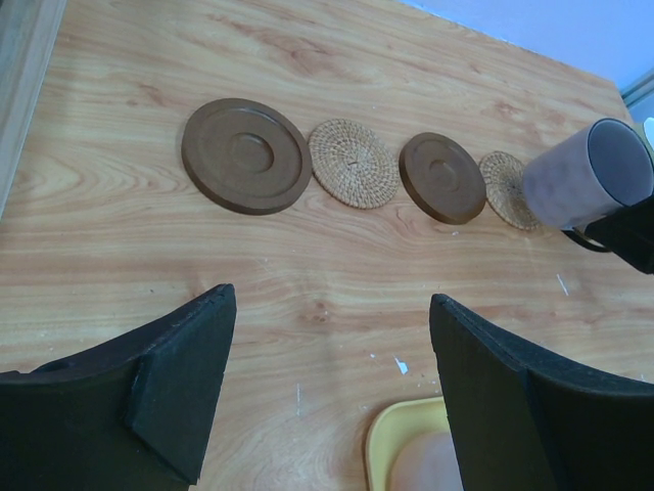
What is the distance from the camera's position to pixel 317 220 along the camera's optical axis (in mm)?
349

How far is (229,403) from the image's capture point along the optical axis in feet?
0.86

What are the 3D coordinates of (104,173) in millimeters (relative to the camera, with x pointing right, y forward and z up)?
(-166, 286, 55)

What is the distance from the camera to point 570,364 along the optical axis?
8.4 centimetres

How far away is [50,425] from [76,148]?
289 millimetres

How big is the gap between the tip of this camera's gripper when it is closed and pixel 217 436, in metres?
0.16

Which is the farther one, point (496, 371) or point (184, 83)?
point (184, 83)

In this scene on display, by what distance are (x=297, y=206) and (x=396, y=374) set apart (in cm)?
16.3

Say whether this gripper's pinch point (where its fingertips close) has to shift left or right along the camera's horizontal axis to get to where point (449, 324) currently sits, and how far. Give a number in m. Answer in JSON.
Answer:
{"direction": "right", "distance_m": 0.036}

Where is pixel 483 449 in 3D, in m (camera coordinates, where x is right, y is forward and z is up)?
(0.036, 0.094, -0.047)

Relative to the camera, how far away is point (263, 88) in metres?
0.38

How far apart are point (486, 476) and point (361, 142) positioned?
34.9 centimetres

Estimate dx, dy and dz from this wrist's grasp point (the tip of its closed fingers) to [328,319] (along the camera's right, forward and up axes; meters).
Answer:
(-0.003, 0.168, -0.037)

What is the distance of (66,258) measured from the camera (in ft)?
0.84

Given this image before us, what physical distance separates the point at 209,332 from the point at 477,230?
371mm

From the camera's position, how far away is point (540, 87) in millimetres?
627

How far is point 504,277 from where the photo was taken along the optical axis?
42.2 centimetres

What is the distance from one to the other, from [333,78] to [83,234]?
29.3cm

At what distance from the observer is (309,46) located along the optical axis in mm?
432

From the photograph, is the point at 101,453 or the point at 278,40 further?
the point at 278,40

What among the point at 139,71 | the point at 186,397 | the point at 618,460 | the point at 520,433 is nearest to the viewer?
the point at 618,460

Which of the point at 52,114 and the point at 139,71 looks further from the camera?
the point at 139,71

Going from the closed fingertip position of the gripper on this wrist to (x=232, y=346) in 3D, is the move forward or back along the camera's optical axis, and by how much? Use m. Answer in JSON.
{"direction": "forward", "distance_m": 0.129}

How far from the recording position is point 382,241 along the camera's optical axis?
0.37 metres

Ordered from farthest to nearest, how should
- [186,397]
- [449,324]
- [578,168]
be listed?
[578,168], [449,324], [186,397]

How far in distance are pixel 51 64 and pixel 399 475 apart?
395 millimetres

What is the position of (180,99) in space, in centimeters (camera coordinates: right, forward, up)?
(-13.0, 33.7, 12.7)
